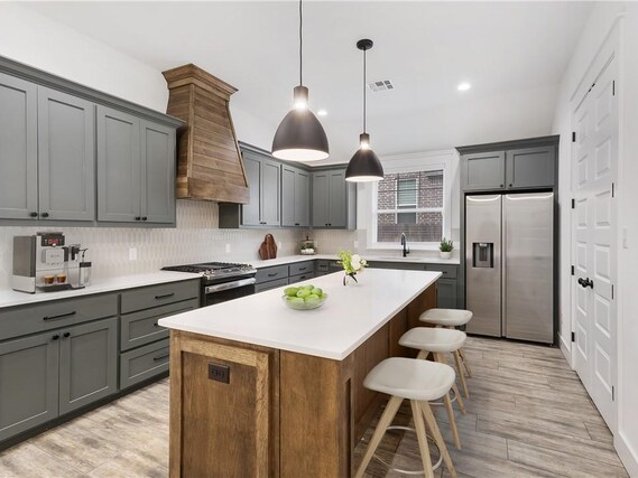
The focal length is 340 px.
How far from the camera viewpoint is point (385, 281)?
2927mm

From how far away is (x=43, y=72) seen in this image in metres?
2.45

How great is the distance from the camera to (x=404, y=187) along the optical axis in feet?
18.6

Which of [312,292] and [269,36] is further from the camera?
[269,36]

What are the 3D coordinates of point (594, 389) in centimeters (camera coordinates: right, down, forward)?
(214, 116, 257)

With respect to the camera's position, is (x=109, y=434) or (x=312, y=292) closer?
(x=312, y=292)

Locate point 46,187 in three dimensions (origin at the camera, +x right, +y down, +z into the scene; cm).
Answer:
(-195, -37, 253)

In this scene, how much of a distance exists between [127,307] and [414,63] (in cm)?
347

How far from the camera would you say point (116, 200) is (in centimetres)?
301

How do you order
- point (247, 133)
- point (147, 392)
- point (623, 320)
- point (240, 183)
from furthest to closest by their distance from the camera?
point (247, 133), point (240, 183), point (147, 392), point (623, 320)

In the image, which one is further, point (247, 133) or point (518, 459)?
point (247, 133)

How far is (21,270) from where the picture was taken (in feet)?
8.26

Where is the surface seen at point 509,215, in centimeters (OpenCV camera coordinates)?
(240, -30, 420)

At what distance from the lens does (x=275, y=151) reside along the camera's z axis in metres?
2.29

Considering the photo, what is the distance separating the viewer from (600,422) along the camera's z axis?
234 centimetres

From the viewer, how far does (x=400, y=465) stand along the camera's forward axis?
197 cm

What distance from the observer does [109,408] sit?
2.71 metres

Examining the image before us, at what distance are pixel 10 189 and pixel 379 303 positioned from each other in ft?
8.29

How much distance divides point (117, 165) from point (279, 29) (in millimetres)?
1823

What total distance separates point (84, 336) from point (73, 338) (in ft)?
0.24

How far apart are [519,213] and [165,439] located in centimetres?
427

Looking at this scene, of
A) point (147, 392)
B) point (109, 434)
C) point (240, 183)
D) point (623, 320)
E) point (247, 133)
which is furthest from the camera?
point (247, 133)

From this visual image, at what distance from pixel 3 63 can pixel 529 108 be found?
16.8 feet
